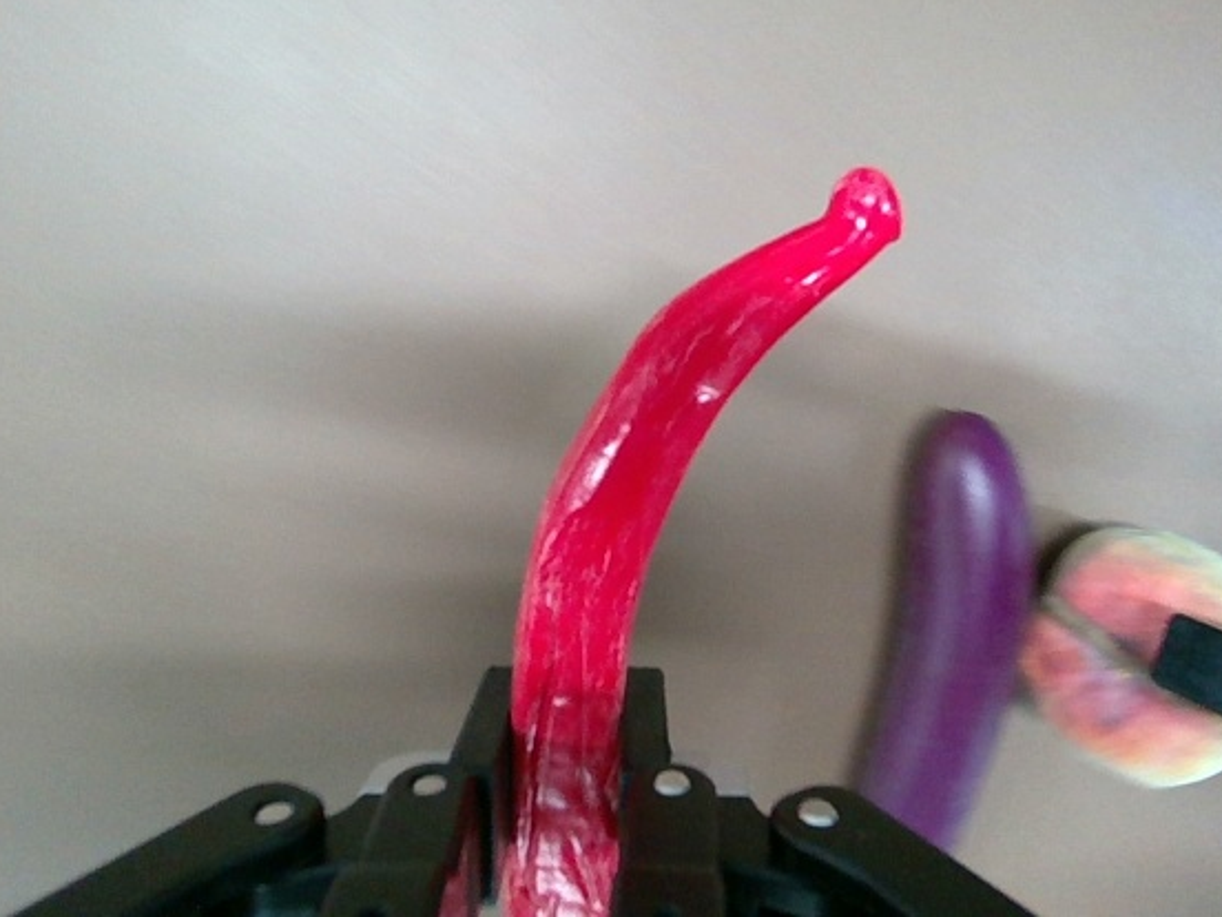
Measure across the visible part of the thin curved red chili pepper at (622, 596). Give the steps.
True size: about 10.8 cm
Endpoints: (507, 863), (777, 239)
Size in the image = sqrt((777 - 507)^2 + (863 - 239)^2) = 680 px
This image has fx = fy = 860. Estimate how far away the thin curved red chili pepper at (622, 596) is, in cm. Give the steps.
Distance from the camera = focal length * true size / size in the image = 860 * 10.8 / 680 = 13.7 cm
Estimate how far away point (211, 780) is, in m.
0.272
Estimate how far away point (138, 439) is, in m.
0.246
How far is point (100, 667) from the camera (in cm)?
25.8
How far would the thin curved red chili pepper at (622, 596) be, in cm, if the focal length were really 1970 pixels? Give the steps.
Distance from the camera = focal length * true size / size in the image = 1970 * 10.8 / 680 = 31.3 cm
